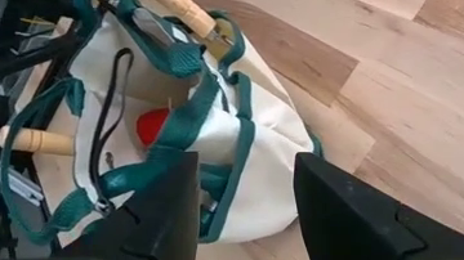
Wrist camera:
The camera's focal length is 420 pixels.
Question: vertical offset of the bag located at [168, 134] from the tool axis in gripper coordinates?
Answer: down 0.048 m

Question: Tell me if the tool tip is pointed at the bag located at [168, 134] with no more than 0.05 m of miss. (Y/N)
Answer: N

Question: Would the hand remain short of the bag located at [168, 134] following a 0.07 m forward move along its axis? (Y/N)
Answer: Y

